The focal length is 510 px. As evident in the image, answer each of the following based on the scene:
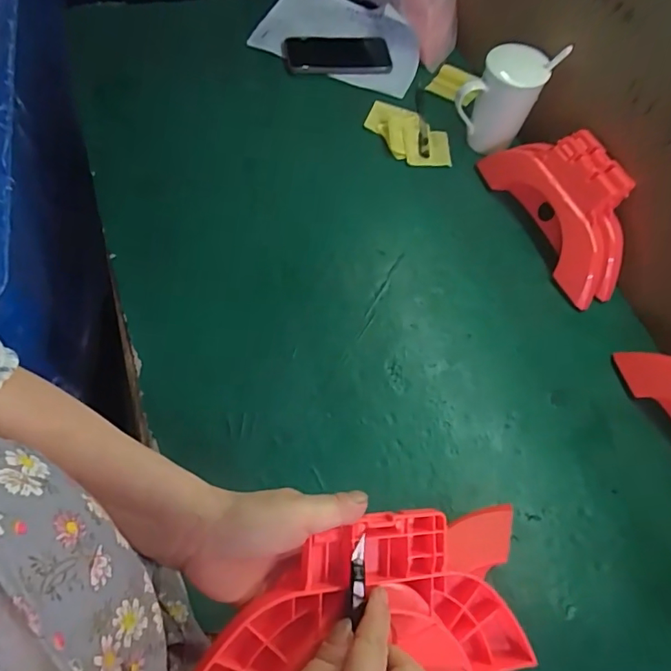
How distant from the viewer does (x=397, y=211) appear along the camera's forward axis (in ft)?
2.151

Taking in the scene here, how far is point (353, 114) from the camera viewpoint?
0.733 meters

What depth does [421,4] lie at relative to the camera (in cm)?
73.2

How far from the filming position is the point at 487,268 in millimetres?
630

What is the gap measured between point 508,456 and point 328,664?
308 mm

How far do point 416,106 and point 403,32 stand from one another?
0.379ft

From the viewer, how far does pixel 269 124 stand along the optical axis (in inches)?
29.64

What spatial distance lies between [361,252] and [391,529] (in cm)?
36.9

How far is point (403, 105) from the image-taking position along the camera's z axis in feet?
2.442

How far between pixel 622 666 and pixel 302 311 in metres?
0.453

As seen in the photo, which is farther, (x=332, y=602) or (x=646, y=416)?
(x=646, y=416)

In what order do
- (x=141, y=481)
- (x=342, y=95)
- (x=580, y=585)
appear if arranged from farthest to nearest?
(x=342, y=95), (x=580, y=585), (x=141, y=481)

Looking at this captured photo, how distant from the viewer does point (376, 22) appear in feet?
2.576

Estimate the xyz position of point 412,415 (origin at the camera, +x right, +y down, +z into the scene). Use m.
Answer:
(0.082, 0.085, 0.544)

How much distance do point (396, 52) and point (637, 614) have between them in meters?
0.780

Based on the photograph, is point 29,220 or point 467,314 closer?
point 467,314

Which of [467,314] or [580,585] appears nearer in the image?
[580,585]

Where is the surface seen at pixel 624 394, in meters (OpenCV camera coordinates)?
(0.316, 0.064, 0.560)

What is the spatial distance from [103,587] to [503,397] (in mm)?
445

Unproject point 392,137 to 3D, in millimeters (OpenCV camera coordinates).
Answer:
(78, -269, 695)

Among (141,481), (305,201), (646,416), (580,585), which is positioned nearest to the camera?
(141,481)

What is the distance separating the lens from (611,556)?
1.624ft

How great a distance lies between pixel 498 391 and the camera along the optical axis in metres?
0.562
